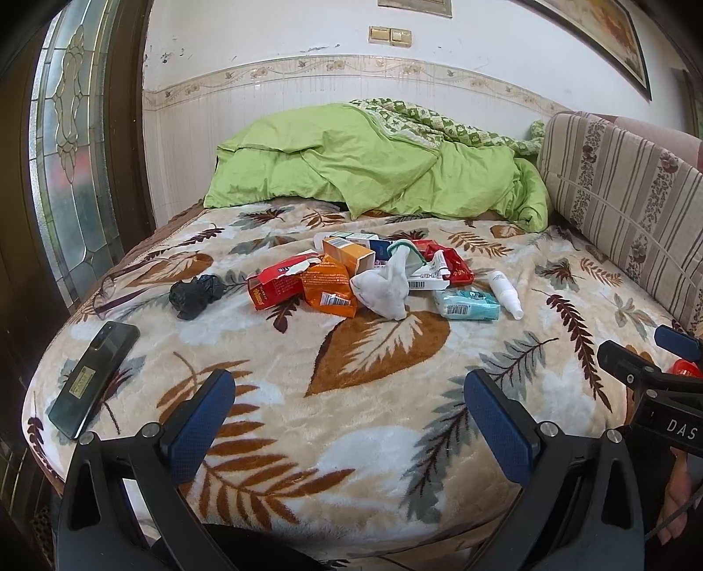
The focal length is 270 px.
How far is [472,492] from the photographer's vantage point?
13.8 cm

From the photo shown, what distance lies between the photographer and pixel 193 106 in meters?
0.78

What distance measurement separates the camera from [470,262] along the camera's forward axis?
17.67 inches

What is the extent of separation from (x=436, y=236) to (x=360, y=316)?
1.129ft

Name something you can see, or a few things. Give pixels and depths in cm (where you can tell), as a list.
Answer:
- orange carton (349, 255): 33.1 cm
- white spray bottle (505, 288): 32.9 cm
- red wrapper (453, 266)
- red box (274, 288)
- crumpled black bag (196, 294): 29.1 cm
- teal tissue pack (465, 304): 28.7 cm

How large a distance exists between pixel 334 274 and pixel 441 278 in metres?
0.14

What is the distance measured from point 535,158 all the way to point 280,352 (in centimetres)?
103.4

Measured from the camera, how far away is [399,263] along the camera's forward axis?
0.29m

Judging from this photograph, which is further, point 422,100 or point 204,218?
point 422,100

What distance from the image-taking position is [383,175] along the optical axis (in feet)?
2.12

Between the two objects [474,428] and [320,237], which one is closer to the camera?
[474,428]

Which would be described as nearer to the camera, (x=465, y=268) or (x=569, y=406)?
(x=569, y=406)

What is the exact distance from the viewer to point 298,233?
0.52 meters

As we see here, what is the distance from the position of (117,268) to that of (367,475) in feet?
1.95

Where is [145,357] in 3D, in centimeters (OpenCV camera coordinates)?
(-21.5, 6.8, 21.8)

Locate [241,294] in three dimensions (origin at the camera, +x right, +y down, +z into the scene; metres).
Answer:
(-0.142, 0.003, 0.333)

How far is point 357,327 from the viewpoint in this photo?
286 millimetres

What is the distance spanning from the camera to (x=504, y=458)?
0.07 metres
